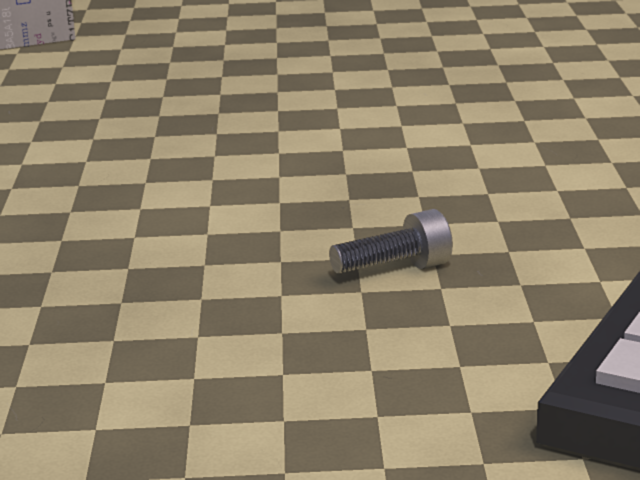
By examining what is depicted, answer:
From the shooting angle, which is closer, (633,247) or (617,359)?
(617,359)

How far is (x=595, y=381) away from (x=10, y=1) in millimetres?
359

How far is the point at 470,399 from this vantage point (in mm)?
337

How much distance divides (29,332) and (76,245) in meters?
0.053

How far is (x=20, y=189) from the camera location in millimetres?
463

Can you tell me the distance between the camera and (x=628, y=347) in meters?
0.321

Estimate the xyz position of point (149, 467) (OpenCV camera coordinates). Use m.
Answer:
(-0.036, 0.049, 0.315)

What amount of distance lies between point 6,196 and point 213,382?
0.140 metres

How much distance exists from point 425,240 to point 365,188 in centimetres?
6.5

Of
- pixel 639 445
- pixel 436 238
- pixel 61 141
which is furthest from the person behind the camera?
pixel 61 141

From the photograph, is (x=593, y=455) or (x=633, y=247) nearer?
(x=593, y=455)

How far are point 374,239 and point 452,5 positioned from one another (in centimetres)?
27.3

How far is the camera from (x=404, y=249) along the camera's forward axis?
39.4cm

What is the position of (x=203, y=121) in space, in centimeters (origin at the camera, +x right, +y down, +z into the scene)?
(-4.1, -4.1, 51.6)

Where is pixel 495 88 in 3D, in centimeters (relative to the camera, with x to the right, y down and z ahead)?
(6.4, -5.5, 53.8)

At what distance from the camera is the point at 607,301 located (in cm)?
37.9

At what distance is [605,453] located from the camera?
0.308m

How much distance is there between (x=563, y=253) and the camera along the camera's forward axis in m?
0.407

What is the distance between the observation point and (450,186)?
1.488 feet

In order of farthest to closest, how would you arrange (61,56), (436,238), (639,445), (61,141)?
1. (61,56)
2. (61,141)
3. (436,238)
4. (639,445)

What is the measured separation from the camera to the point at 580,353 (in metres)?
0.326
